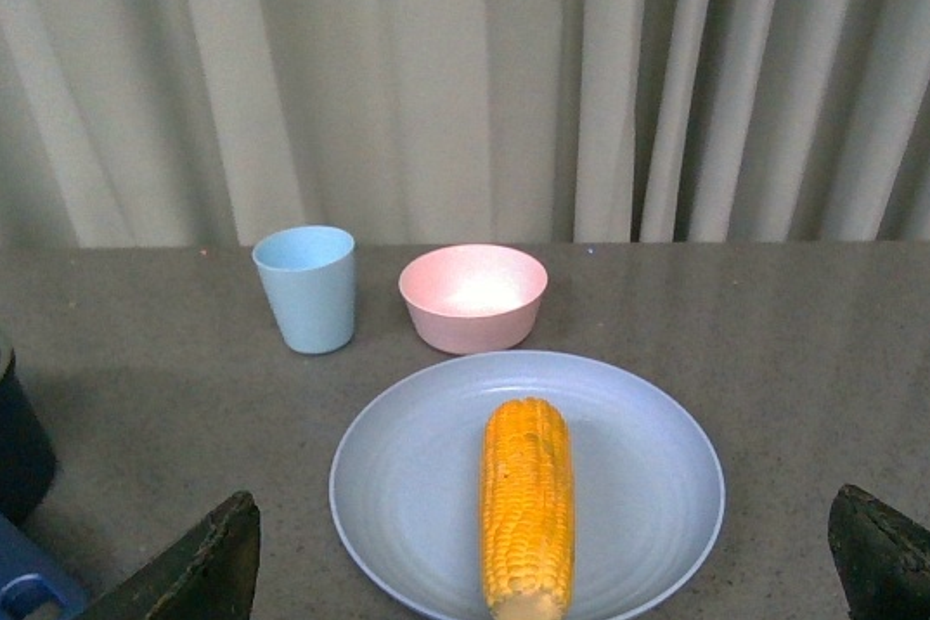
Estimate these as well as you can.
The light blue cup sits 49.9cm from the camera.
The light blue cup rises 8.2cm from the work surface.
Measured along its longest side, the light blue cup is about 10.2cm.
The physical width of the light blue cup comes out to 6.7cm.
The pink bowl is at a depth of 60.5cm.
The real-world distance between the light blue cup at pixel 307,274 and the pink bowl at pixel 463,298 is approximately 15.2cm.
